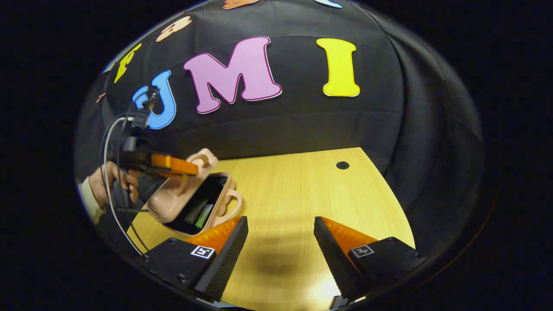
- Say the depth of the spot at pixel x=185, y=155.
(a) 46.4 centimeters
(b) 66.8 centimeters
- (b)
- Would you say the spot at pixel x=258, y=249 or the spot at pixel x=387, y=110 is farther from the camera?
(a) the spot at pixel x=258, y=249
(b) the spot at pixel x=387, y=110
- (b)
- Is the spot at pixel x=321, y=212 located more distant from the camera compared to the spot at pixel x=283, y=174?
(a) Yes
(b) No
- (b)
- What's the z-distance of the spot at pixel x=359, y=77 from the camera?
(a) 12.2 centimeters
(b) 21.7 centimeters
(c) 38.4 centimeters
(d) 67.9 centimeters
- (c)
